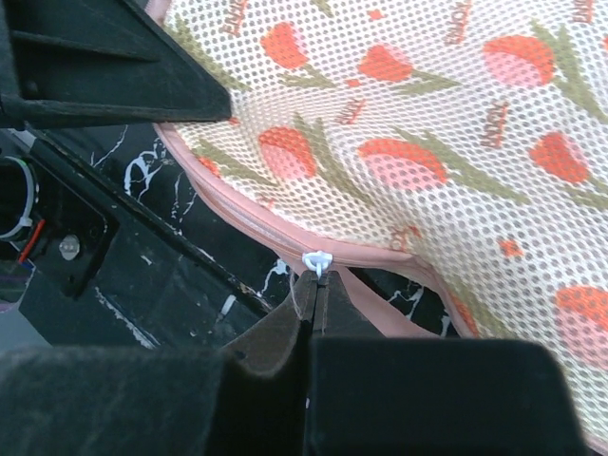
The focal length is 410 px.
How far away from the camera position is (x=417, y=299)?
0.692 feet

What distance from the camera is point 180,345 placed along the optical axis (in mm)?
280

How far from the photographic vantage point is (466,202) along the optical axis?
127mm

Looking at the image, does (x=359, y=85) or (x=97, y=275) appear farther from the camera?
(x=97, y=275)

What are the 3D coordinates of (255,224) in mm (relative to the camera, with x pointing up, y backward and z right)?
(1, -152, -17)

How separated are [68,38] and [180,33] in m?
0.045

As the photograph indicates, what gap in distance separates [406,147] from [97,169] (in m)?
0.268

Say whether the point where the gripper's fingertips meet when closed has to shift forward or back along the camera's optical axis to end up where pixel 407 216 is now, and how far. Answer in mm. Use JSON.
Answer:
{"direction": "back", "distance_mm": 18}

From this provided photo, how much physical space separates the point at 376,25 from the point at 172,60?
0.087 meters

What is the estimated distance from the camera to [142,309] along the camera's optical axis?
297 mm

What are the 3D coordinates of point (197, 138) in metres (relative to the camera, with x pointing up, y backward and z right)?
(0.037, -0.174, -0.043)

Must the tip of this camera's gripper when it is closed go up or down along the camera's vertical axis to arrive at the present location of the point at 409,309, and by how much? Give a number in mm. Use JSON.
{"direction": "down", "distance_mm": 24}

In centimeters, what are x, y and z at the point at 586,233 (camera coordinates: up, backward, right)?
(-0.2, -12.1, 8.8)

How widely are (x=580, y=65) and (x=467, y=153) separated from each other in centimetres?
5.7

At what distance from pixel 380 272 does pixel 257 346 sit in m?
0.150

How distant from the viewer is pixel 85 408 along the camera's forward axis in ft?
0.104

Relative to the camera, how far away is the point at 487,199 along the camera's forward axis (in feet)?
0.418

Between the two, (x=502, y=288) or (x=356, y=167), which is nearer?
(x=502, y=288)

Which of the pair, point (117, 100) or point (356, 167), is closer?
point (356, 167)

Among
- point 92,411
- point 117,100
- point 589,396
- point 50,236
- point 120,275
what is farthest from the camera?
point 50,236

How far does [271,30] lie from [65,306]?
10.56 inches

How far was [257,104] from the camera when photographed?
0.175 metres

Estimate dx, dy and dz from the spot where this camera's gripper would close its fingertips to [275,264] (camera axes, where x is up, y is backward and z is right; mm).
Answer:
(-3, -101, -23)

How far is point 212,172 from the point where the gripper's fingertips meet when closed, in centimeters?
5.9

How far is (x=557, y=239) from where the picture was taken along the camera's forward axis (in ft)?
0.393

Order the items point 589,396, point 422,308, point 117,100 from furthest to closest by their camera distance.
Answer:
point 422,308
point 117,100
point 589,396

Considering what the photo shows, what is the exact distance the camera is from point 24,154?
362 mm
